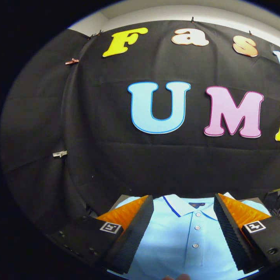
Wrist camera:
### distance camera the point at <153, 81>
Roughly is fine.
Around 60 centimetres

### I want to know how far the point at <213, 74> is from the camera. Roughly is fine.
Around 50 centimetres

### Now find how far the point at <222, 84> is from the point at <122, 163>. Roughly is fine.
Around 78 centimetres

